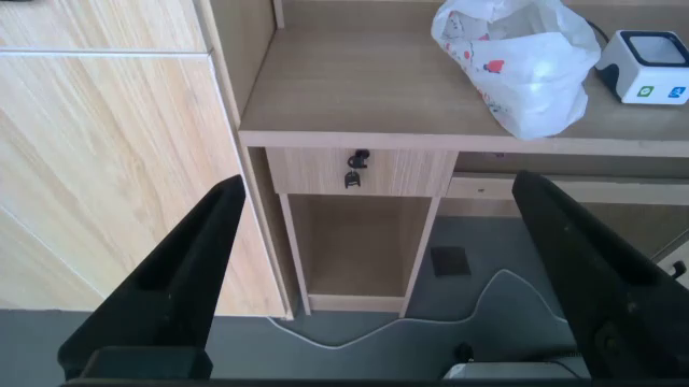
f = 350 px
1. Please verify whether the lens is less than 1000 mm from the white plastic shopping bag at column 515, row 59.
yes
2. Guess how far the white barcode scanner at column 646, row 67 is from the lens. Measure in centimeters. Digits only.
50.3
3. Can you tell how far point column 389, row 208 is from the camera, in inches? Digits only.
44.0
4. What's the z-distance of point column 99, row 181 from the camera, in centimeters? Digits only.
57.5
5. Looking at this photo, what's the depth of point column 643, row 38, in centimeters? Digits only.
54.7
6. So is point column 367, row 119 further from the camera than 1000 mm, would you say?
no
